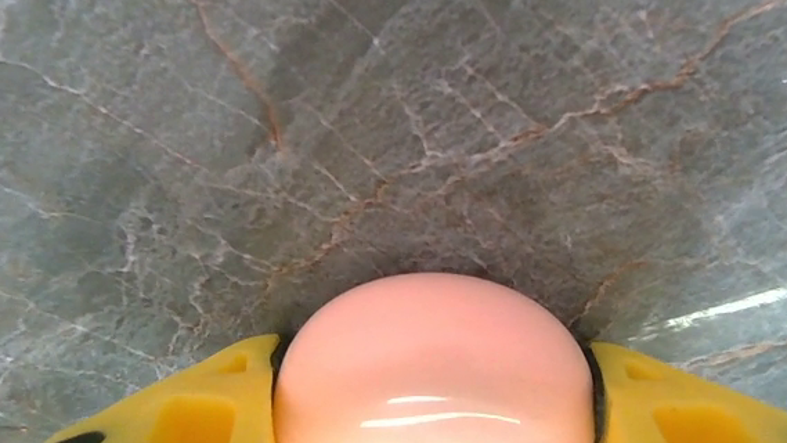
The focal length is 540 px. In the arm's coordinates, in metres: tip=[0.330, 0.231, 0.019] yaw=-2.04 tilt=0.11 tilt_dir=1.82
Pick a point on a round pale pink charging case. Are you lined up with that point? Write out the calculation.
Round pale pink charging case: pixel (436, 389)
Going straight down, the gripper lands at: (450, 373)
Gap right in the picture ~ -0.001 m
Gap up in the picture ~ 0.015 m, ignoring height (the point only appears below the landing spot because of the viewpoint)
Picture right, in the arm's axes = (cos(yaw), sin(yaw)) = (cos(-2.04), sin(-2.04)) = (-0.452, -0.892)
Picture up, in the arm's axes = (-sin(yaw), cos(yaw)) = (0.892, -0.452)
Move = gap right * picture right + gap up * picture up = -0.001 * (-0.452, -0.892) + 0.015 * (0.892, -0.452) = (0.014, -0.006) m
New position = tip + move = (0.330, 0.231) + (0.014, -0.006) = (0.344, 0.225) m
Distance to move = sqrt(0.014**2 + (-0.006)**2) = 0.015 m
Lined up (within 0.02 m)? 0.015 < 0.02, so yes
